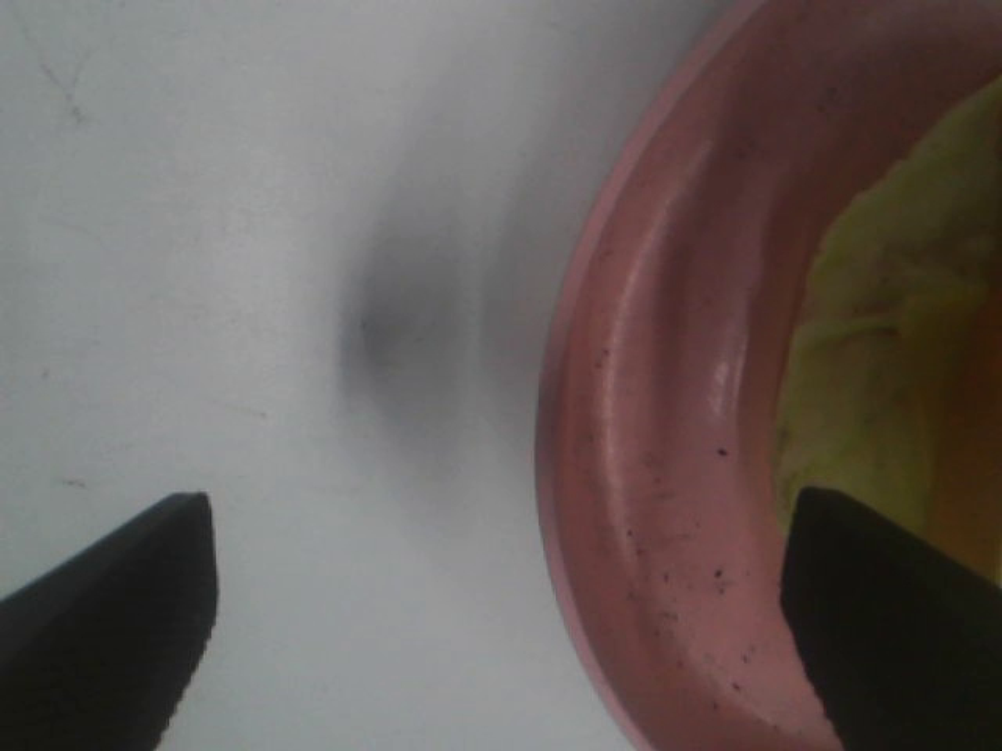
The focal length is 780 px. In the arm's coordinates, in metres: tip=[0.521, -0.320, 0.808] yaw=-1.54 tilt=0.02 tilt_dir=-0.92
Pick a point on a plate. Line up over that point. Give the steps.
Plate: pixel (658, 468)
Where the gripper would land: (492, 405)
Error right in the picture ≈ 0.034 m
Error up in the picture ≈ -0.007 m
Picture right, in the arm's axes = (cos(yaw), sin(yaw)) = (cos(-1.54), sin(-1.54)) = (0.031, -1.000)
Picture up, in the arm's axes = (-sin(yaw), cos(yaw)) = (1.000, 0.031)
Move = error right * picture right + error up * picture up = 0.034 * (0.031, -1.000) + (-0.007) * (1.000, 0.031) = (-0.006, -0.034) m
Goal = tip + move = (0.521, -0.320) + (-0.006, -0.034) = (0.515, -0.354) m
Distance to move = sqrt((-0.006)^2 + (-0.034)^2) = 0.035 m
Lined up to begin with (within 0.02 m)? 0.035 >= 0.02, so no
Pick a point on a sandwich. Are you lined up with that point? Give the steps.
Sandwich: pixel (893, 313)
Where the gripper would land: (492, 405)
Error right in the picture ≈ 0.073 m
Error up in the picture ≈ 0.028 m
Picture right, in the arm's axes = (cos(yaw), sin(yaw)) = (cos(-1.54), sin(-1.54)) = (0.031, -1.000)
Picture up, in the arm's axes = (-sin(yaw), cos(yaw)) = (1.000, 0.031)
Move = error right * picture right + error up * picture up = 0.073 * (0.031, -1.000) + 0.028 * (1.000, 0.031) = (0.030, -0.072) m
Goal = tip + move = (0.521, -0.320) + (0.030, -0.072) = (0.551, -0.392) m
Distance to move = sqrt(0.030^2 + (-0.072)^2) = 0.078 m
Lined up (within 0.02 m)? 0.078 >= 0.02, so no
